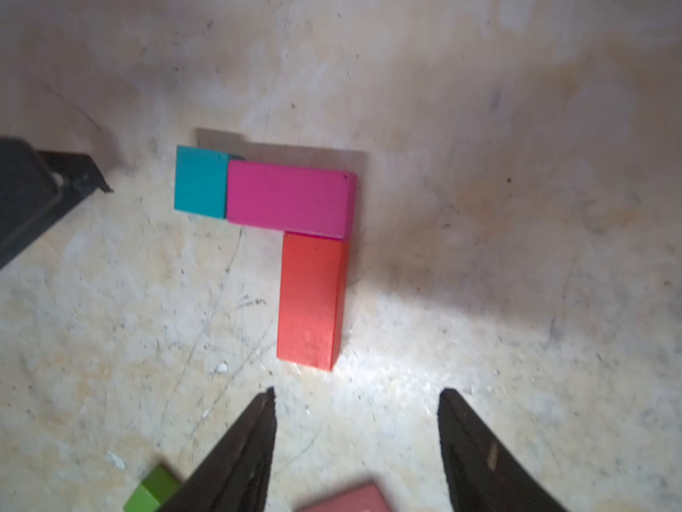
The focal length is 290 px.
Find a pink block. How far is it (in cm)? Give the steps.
Location: (297, 199)
Edges: (227, 193), (354, 206)
Size in the image = sqrt((354 - 227)^2 + (206 - 193)^2) = 128 px
Actual size: about 6.3 cm
Depth = focal length * actual size / size in the image = 290 * 6.3 / 128 = 14.3 cm
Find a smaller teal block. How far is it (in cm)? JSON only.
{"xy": [201, 171], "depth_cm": 14.3}
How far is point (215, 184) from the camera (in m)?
0.142
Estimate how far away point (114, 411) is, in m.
0.194
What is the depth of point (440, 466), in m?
0.149
